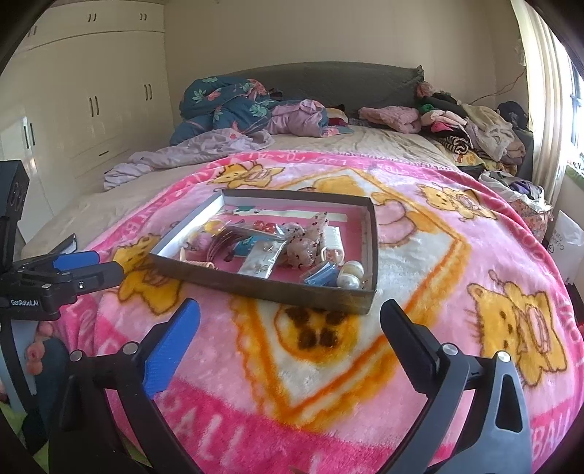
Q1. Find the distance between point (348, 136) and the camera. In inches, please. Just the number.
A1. 46.3

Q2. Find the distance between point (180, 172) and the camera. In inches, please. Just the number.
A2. 32.4

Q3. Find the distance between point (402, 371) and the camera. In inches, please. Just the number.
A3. 6.6

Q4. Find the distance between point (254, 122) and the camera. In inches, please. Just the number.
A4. 47.9

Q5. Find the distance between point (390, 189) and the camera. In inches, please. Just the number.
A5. 19.8

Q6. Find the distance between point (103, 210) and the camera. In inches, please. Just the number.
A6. 23.5

